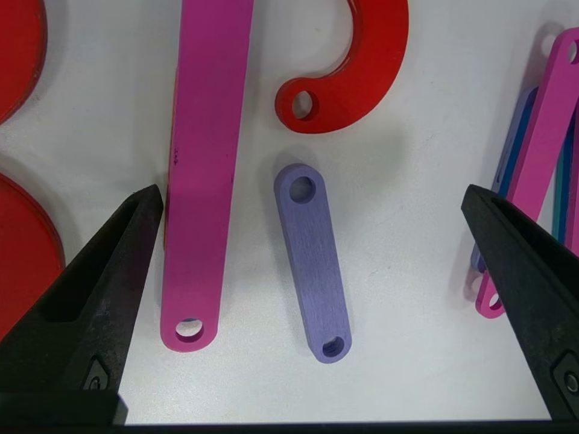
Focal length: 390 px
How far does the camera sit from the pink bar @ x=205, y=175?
roughly 4.9 inches
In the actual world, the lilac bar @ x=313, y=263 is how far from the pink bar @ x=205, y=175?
roughly 2.1 inches
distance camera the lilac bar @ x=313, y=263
roughly 5.9 inches
